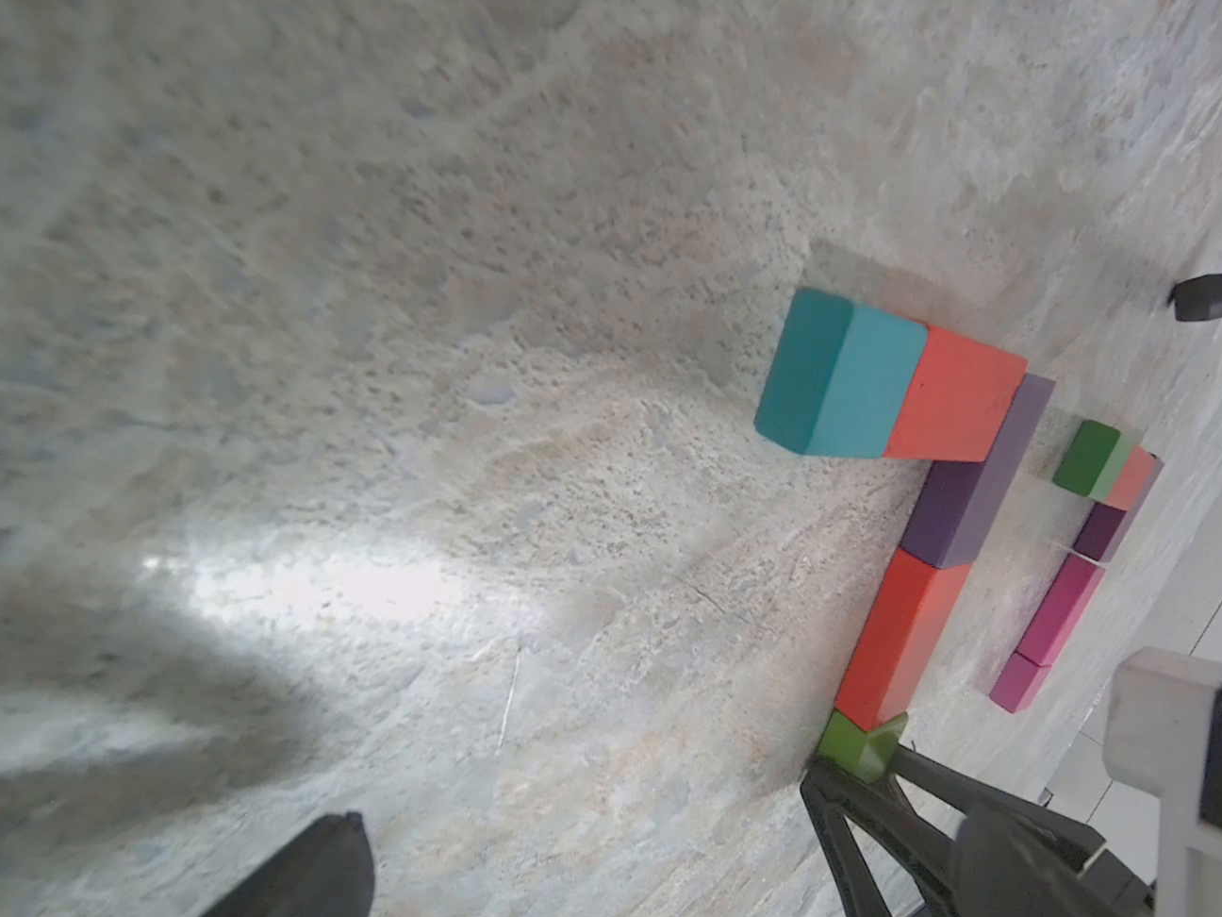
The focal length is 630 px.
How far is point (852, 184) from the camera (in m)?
0.124
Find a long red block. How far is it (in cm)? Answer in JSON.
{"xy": [902, 641], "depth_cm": 20.5}
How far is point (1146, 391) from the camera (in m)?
0.319
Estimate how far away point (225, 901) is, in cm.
7.3
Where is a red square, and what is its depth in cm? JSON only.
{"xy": [954, 395], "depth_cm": 15.5}
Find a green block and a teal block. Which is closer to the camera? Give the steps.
Green block: pixel (859, 747), depth ≈ 21.9 cm
Teal block: pixel (844, 391), depth ≈ 12.6 cm
Comparison: 12.6 < 21.9
Closer to the camera: teal block
